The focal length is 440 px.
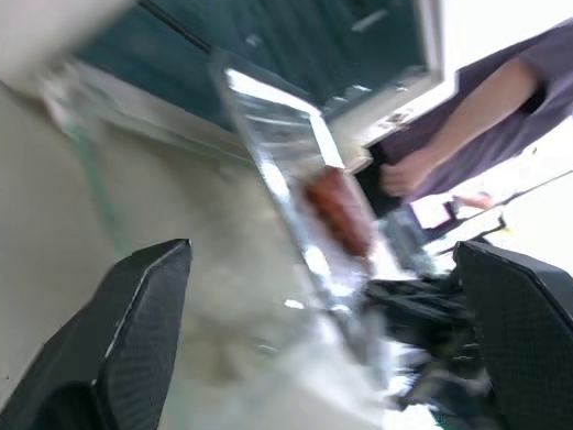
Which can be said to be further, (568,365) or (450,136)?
(450,136)

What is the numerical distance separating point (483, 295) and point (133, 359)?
6.8 centimetres

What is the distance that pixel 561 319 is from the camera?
65mm

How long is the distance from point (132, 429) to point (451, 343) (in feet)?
0.683

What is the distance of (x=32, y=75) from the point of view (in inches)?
7.01

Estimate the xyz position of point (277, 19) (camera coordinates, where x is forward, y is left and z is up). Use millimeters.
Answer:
(382, 8, 172)

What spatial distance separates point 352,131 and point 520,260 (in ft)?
1.192

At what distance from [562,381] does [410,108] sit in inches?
15.30

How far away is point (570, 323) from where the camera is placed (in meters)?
0.064

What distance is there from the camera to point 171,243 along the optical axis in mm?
93

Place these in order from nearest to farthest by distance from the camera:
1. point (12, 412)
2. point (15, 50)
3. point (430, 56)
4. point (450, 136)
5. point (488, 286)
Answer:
point (12, 412), point (488, 286), point (15, 50), point (430, 56), point (450, 136)

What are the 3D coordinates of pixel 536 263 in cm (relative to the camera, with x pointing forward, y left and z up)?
(7.9, -4.6, -0.9)

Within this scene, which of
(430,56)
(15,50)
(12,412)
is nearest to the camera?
(12,412)

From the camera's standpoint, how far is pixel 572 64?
91.5 centimetres

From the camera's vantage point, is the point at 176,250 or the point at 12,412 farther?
the point at 176,250

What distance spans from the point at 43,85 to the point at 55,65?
0.011 meters

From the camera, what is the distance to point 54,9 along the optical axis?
16.2 centimetres

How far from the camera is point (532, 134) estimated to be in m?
0.974

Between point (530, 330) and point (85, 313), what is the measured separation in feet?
0.236

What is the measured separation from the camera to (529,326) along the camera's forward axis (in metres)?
0.071

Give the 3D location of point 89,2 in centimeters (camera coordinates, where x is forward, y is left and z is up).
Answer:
(15.8, 7.1, 7.7)

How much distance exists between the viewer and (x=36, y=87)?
18.3 centimetres

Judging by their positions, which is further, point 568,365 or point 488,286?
point 488,286
